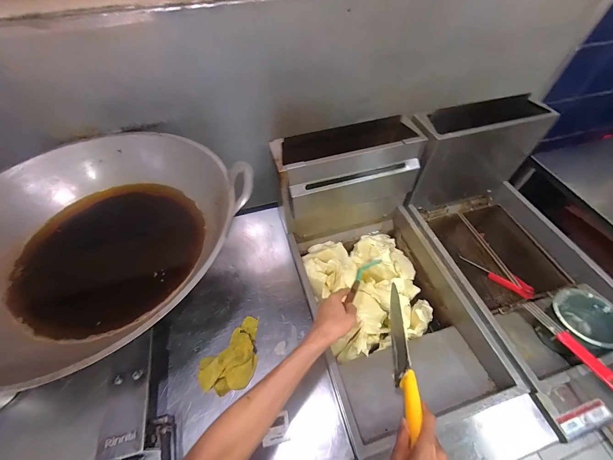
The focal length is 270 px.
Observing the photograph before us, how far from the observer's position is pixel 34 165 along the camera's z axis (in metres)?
0.649

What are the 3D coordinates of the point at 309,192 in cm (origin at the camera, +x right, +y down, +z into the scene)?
(0.6, -9.6, 69.6)

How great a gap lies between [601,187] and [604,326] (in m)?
1.555

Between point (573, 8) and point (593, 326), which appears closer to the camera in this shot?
point (593, 326)

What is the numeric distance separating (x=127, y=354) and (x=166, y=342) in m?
0.088

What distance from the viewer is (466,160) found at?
1.054 metres

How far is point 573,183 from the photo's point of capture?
5.803ft

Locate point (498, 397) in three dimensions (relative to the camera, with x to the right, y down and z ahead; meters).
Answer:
(0.412, 0.359, 0.581)

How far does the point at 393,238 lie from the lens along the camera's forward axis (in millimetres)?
983

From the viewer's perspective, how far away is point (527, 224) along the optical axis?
0.926m

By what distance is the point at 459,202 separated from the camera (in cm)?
101.0

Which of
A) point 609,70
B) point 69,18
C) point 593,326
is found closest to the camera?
point 69,18

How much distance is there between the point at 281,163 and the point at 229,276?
1.227 feet

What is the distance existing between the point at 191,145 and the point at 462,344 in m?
0.859

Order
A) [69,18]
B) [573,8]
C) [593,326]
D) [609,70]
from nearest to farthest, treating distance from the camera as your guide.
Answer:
[69,18]
[593,326]
[573,8]
[609,70]

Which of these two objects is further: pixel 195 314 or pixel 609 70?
pixel 609 70

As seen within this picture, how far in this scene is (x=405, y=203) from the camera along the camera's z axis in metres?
0.895

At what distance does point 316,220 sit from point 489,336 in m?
0.529

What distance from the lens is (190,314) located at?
0.736 meters

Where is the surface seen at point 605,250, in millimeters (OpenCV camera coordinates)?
(1674, 114, 1512)

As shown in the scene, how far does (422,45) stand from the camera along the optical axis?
0.787 m

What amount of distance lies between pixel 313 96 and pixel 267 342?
67.8 cm

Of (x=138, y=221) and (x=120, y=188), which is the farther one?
(x=138, y=221)
